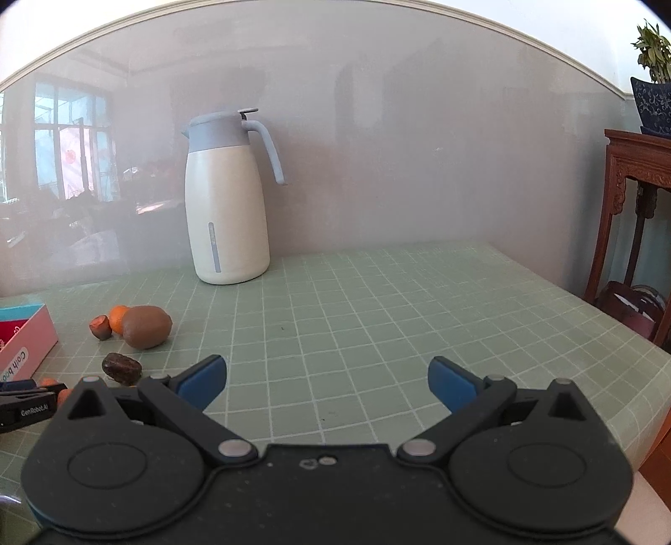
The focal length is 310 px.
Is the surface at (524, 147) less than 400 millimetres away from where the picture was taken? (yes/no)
no
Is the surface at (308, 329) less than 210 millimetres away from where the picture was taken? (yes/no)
no
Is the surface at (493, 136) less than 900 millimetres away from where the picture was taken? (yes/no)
yes
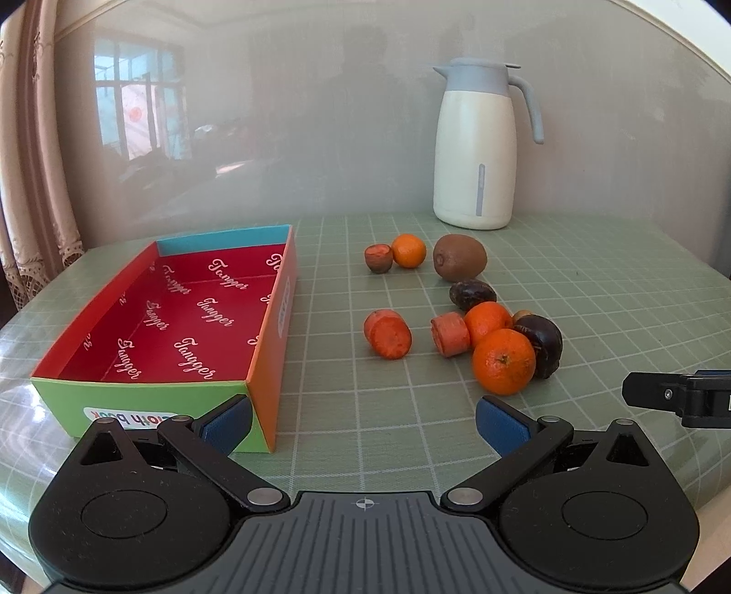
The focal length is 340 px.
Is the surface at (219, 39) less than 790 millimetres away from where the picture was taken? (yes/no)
yes
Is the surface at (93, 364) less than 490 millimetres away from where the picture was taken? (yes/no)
yes
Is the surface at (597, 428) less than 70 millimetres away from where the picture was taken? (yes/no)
no
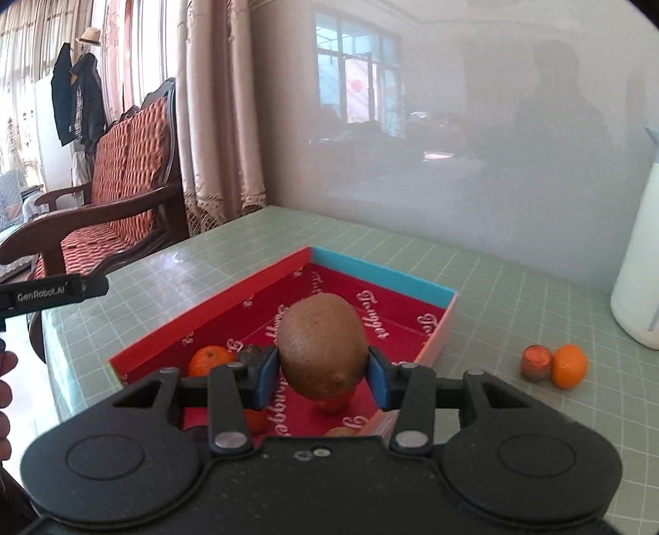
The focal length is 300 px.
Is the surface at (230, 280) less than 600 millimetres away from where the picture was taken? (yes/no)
yes
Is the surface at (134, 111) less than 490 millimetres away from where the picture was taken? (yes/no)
no
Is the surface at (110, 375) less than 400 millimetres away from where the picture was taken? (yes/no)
yes
